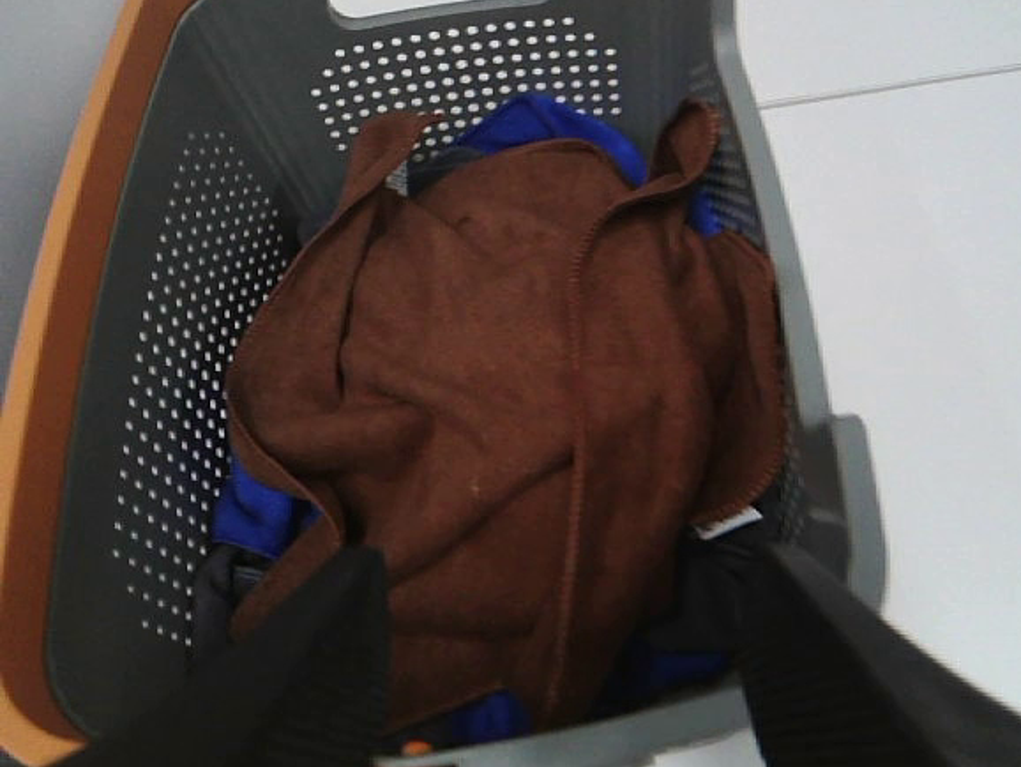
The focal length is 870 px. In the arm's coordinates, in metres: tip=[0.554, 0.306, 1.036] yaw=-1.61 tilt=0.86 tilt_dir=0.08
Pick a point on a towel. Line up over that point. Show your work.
Towel: at (513, 419)
Where the gripper would land: (609, 713)
Offset right in the picture: about -0.039 m
Offset up in the picture: about 0.115 m
Picture right, in the arm's axes = (cos(yaw), sin(yaw)) = (cos(-1.61), sin(-1.61)) = (-0.039, -0.999)
Picture up, in the arm's axes = (-sin(yaw), cos(yaw)) = (0.999, -0.039)
Move = offset right * picture right + offset up * picture up = -0.039 * (-0.039, -0.999) + 0.115 * (0.999, -0.039) = (0.116, 0.034) m
New position = tip + move = (0.554, 0.306) + (0.116, 0.034) = (0.670, 0.340) m
Distance to move = sqrt(0.116^2 + 0.034^2) = 0.121 m
Already lined up (within 0.02 m)? 0.121 >= 0.02, so no
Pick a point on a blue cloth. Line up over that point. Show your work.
Blue cloth: at (532, 128)
Where the gripper would land: (609, 713)
Offset right in the picture: about -0.045 m
Offset up in the picture: about 0.333 m
Picture right, in the arm's axes = (cos(yaw), sin(yaw)) = (cos(-1.61), sin(-1.61)) = (-0.039, -0.999)
Picture up, in the arm's axes = (-sin(yaw), cos(yaw)) = (0.999, -0.039)
Move = offset right * picture right + offset up * picture up = -0.045 * (-0.039, -0.999) + 0.333 * (0.999, -0.039) = (0.334, 0.032) m
New position = tip + move = (0.554, 0.306) + (0.334, 0.032) = (0.888, 0.338) m
Distance to move = sqrt(0.334^2 + 0.032^2) = 0.336 m
Already lined up (within 0.02 m)? 0.336 >= 0.02, so no
